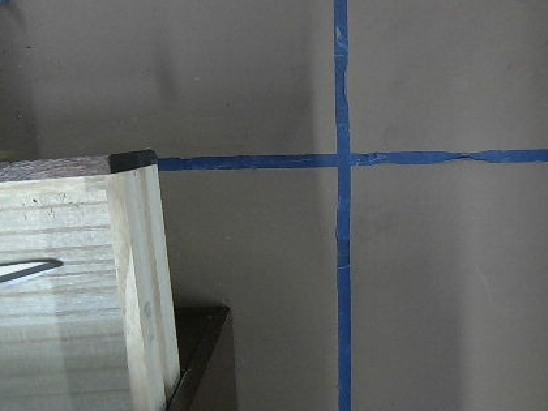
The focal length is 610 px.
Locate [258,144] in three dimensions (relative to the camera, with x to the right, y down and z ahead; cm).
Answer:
(-1.1, -4.6, 46.1)

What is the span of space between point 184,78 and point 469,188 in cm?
23.0

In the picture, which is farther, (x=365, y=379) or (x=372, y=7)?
(x=365, y=379)

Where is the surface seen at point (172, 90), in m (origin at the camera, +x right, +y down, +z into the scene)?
(-0.074, -0.085, 0.458)

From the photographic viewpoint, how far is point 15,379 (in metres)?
0.37

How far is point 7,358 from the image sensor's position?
0.37 meters

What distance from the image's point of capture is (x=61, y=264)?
35.7cm

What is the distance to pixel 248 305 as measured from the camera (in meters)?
0.48

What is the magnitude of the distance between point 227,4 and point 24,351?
269 mm

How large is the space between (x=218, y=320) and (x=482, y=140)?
24.1 centimetres

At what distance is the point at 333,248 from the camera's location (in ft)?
1.55

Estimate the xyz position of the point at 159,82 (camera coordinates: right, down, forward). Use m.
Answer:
(-0.084, -0.091, 0.457)

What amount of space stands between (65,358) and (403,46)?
1.014ft

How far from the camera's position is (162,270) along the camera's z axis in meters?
0.32

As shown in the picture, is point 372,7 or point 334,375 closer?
point 372,7

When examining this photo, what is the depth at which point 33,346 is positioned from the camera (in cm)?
36.5

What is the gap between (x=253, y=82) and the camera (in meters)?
0.45

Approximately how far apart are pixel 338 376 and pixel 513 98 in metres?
0.26

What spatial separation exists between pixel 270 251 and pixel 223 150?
0.09 meters

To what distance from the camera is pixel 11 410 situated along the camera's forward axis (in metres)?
0.37

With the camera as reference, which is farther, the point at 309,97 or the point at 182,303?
the point at 182,303
